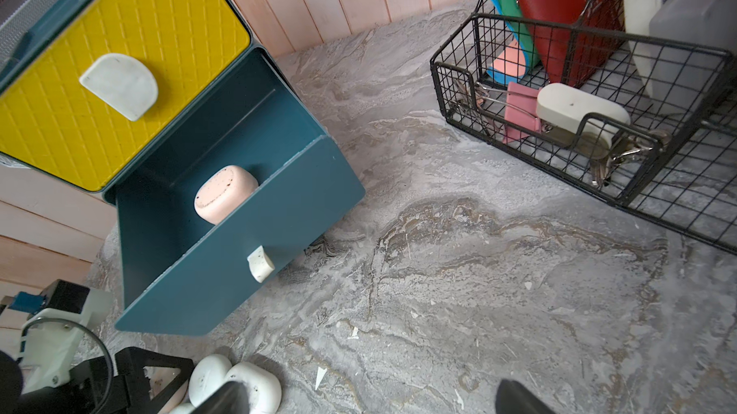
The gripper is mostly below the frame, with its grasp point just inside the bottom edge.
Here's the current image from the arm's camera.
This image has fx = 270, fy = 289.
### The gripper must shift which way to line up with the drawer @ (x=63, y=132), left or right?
Left.

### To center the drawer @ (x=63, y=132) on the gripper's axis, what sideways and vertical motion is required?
22.7 centimetres to the left and 6.5 centimetres up.

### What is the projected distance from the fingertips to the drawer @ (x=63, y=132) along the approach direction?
Approximately 14.4 centimetres.

